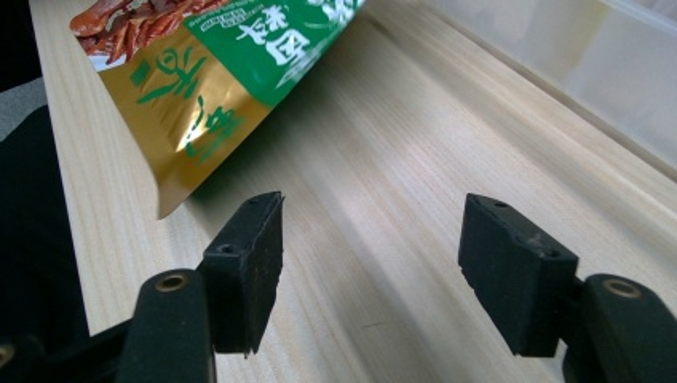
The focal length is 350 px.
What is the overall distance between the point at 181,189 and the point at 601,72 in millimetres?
170

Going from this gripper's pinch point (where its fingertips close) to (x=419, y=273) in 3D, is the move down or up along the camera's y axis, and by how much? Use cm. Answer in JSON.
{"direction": "down", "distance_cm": 2.4}

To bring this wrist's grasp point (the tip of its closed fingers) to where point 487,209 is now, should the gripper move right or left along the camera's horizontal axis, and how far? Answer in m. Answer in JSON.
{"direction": "right", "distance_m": 0.029}

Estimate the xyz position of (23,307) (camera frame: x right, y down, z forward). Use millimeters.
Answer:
(-200, 74, 219)

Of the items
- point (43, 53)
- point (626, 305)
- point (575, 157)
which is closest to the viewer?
point (626, 305)

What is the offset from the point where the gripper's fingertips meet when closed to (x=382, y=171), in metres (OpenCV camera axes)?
(0.010, -0.015, 0.038)

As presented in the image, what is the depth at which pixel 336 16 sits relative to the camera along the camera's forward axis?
16.6 centimetres

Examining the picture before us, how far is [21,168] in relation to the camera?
0.279 m

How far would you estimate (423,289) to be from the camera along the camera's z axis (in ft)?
0.410

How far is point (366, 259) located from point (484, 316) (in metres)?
0.045

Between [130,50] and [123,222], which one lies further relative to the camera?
[130,50]

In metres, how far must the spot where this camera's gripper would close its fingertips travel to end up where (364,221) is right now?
0.030

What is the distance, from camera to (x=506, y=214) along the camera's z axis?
0.084 m

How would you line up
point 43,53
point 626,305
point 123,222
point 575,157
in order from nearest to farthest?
point 626,305
point 575,157
point 123,222
point 43,53

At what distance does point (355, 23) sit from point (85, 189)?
0.171 metres

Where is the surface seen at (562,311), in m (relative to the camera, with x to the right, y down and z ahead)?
(0.045, 0.024, 0.069)

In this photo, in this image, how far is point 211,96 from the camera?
16.2 cm

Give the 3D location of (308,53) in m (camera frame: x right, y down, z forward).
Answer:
(-0.013, -0.064, 0.161)

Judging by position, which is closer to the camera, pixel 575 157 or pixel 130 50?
pixel 575 157

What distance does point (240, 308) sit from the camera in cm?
6.9

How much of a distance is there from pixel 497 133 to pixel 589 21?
0.161ft

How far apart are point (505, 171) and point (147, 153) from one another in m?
0.157

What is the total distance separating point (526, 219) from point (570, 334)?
26mm

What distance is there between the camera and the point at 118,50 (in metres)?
0.198

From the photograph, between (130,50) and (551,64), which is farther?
(130,50)

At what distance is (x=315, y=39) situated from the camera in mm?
163

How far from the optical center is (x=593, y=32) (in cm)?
11.7
